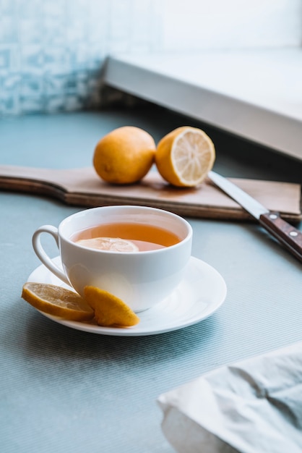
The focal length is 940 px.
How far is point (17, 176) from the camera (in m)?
1.052
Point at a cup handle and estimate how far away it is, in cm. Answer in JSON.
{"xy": [43, 252], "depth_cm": 72.2}
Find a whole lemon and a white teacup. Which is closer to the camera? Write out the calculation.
Whole lemon: pixel (124, 155), depth ≈ 99.5 cm
White teacup: pixel (119, 266), depth ≈ 66.0 cm
Depths: 66.0 < 99.5
Closer to the camera: white teacup
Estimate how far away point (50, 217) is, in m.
0.971
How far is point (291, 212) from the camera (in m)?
0.962
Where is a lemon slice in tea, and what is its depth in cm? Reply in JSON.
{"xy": [109, 244], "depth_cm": 69.4}
